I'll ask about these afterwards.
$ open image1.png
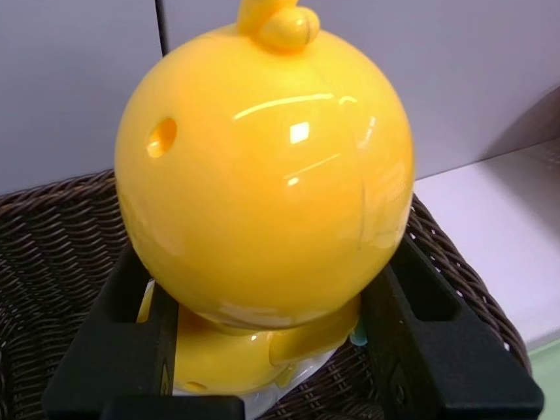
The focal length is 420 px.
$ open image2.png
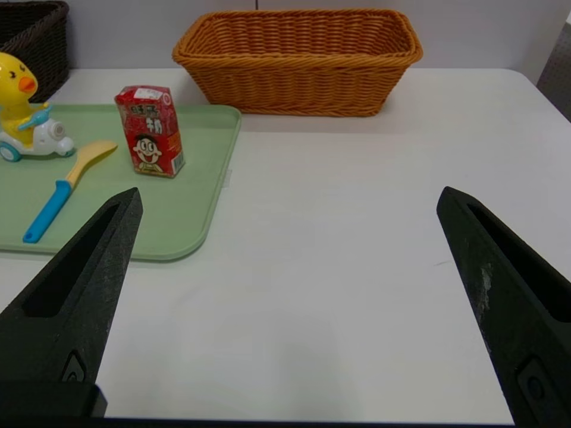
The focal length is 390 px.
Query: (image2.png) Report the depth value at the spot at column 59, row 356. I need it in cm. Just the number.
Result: 6
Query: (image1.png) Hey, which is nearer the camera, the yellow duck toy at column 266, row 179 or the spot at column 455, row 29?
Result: yellow duck toy at column 266, row 179
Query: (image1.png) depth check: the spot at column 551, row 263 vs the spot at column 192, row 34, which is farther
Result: spot at column 551, row 263
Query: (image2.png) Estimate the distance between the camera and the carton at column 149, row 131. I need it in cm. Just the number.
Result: 37
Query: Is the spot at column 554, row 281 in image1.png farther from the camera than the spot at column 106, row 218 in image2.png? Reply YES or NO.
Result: YES
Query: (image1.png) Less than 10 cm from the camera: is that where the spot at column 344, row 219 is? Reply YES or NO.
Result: YES
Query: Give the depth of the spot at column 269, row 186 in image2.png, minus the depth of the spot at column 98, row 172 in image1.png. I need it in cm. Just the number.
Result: 16
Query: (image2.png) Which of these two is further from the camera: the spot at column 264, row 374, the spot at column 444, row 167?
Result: spot at column 444, row 167
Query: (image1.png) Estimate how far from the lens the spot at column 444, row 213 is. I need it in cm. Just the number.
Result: 40
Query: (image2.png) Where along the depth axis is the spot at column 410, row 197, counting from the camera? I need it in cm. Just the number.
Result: 39
